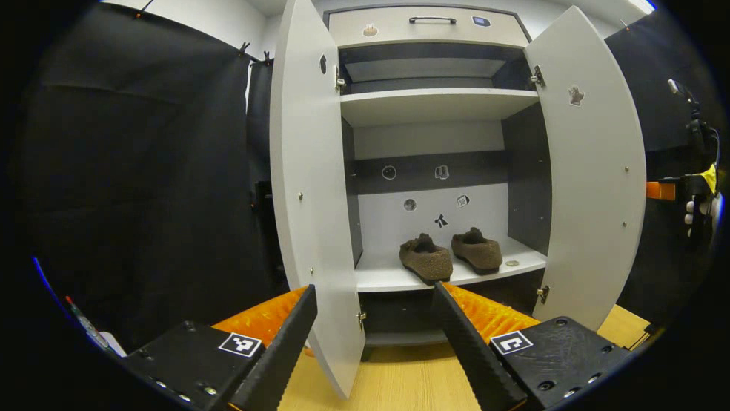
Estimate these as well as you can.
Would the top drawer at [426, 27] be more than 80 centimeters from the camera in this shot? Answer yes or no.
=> No.
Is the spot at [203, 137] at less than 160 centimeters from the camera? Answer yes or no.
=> Yes.
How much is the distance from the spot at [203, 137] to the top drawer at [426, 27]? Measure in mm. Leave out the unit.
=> 827
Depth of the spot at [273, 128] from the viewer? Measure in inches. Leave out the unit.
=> 8.2
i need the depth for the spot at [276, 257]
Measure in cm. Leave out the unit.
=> 100.3
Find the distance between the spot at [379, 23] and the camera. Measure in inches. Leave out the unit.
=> 14.8
